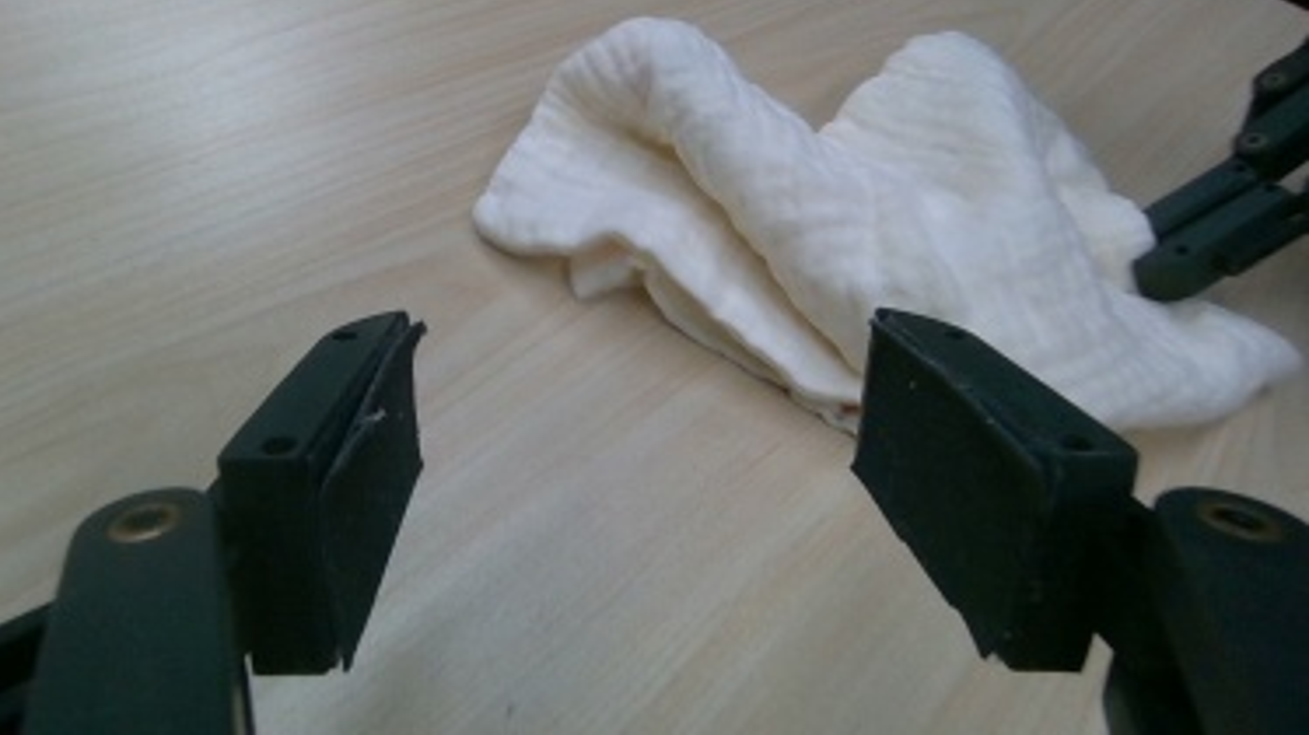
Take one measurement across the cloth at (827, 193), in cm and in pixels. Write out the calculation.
Real size ~ 20.5 cm
Opposite edges: (566, 61), (1240, 403)
Apparent size = sqrt((1240 - 566)**2 + (403 - 61)**2) = 756 px
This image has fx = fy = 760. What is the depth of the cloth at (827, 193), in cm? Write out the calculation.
Distance from the camera = focal length * real size / apparent size = 760 * 20.5 / 756 = 20.6 cm
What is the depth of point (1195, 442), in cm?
20.2
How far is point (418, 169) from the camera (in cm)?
21.9
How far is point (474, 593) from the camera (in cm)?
14.8
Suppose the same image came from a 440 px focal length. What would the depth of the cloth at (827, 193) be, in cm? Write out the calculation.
Distance from the camera = focal length * real size / apparent size = 440 * 20.5 / 756 = 11.9 cm
